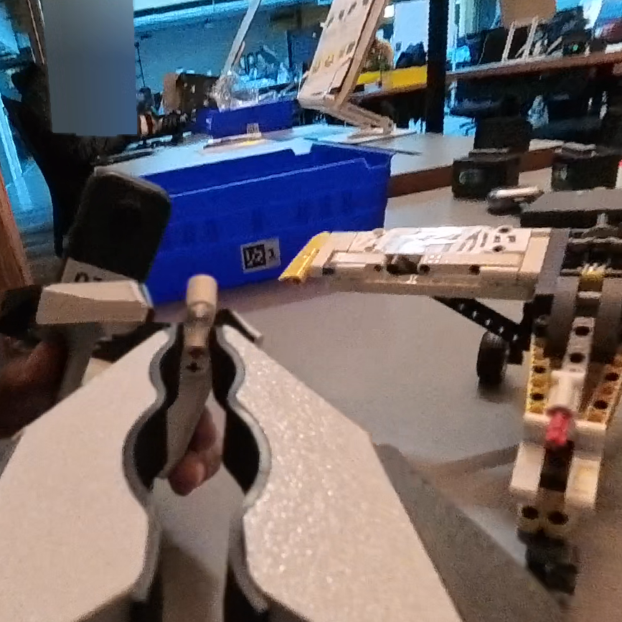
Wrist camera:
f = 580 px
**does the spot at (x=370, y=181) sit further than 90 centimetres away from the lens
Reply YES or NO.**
NO

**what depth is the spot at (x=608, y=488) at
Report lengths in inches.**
~11 inches

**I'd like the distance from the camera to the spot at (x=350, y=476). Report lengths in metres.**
~0.09 metres

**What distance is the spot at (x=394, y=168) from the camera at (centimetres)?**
~99 centimetres

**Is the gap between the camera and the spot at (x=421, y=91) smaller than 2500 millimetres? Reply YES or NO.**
NO

